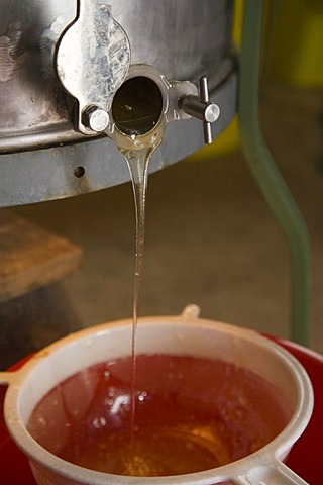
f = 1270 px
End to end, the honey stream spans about twenty-one centimetres.
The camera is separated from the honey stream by eighty-nine centimetres.
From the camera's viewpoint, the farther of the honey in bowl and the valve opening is the honey in bowl.
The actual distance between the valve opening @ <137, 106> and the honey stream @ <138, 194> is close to six centimetres.
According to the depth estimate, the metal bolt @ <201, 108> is eighty-five centimetres from the camera.
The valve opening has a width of four centimetres.
